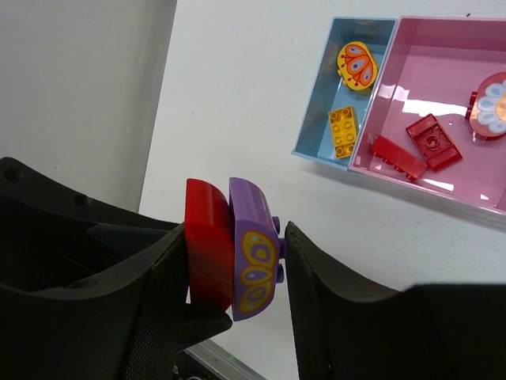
**Scanning the photo from the right edge inward, does the red lego seen at (431, 138) show up earlier than the purple lego seen at (261, 248)?
a) no
b) yes**
b) yes

**If you sort the red lego seen at (431, 138) and the purple lego seen at (261, 248) by negative x ascending, which is at index 0, the purple lego seen at (261, 248) or the red lego seen at (431, 138)?
a) the red lego
b) the purple lego**
a) the red lego

**If you read the photo like a line of Hebrew text, does the pink container seen at (439, 58) come after or before the middle?
a) after
b) before**
b) before

**Would the red lego seen at (431, 138) lead if the red lego seen at (431, 138) and the purple lego seen at (261, 248) got reeled in toward the camera together?
a) yes
b) no**
b) no

